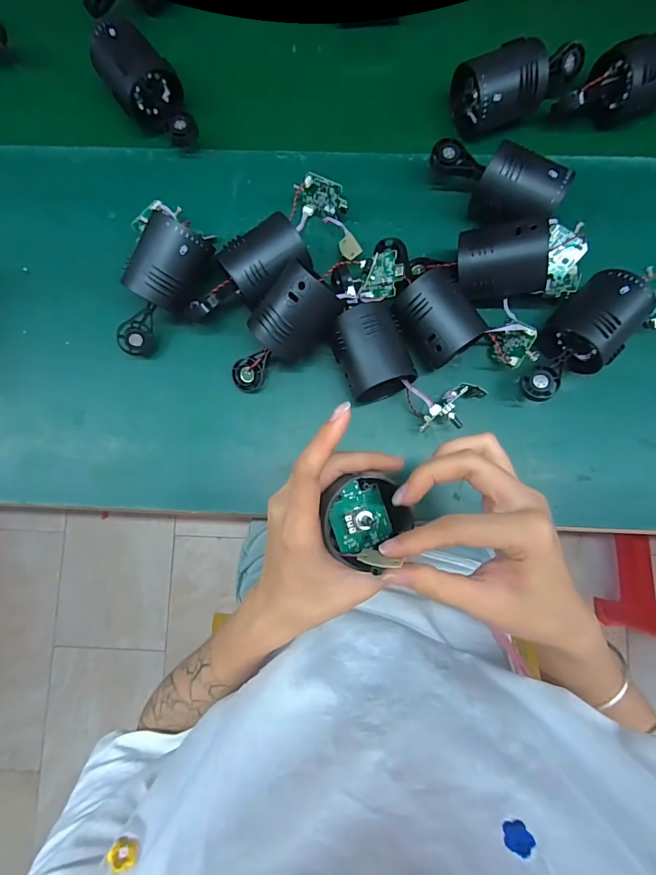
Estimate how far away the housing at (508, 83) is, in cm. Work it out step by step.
Opposite edges: (450, 111), (584, 50)
True span ~ 13.6 cm
Span in the image = sqrt((584 - 450)**2 + (111 - 50)**2) = 147 px
Focal length ~ 400 px
Depth = focal length * true span / span in the image = 400 * 13.6 / 147 = 37.0 cm
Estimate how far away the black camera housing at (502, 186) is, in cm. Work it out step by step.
Opposite edges: (430, 170), (575, 174)
True span ~ 12.6 cm
Span in the image = sqrt((575 - 430)**2 + (174 - 170)**2) = 145 px
Depth = focal length * true span / span in the image = 400 * 12.6 / 145 = 34.8 cm
